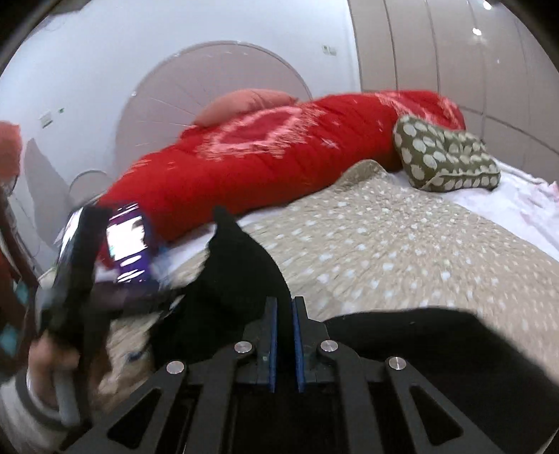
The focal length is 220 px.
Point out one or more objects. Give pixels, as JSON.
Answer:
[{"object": "black pants", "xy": [239, 280]}]

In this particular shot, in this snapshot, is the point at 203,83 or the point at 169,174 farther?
the point at 203,83

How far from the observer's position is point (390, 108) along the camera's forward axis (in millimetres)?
531

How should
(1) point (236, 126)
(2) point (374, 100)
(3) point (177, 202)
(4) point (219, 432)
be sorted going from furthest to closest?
(1) point (236, 126)
(2) point (374, 100)
(3) point (177, 202)
(4) point (219, 432)

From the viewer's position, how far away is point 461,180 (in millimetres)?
429

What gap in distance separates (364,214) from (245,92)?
837mm

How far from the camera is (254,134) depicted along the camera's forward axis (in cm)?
55.9

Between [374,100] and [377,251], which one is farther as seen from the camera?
[374,100]

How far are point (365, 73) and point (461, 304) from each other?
7.626ft

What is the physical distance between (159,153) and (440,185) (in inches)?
32.71

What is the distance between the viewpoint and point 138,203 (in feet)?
1.152

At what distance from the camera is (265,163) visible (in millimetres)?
439

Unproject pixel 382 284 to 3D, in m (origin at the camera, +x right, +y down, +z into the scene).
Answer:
(0.136, 0.073, 0.259)

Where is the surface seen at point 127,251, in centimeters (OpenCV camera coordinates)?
(-27.5, 3.7, 32.9)

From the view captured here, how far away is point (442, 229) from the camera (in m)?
0.319

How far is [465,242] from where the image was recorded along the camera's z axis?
282 millimetres

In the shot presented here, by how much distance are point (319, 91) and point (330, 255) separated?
5.608 feet

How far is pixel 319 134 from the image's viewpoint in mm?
490
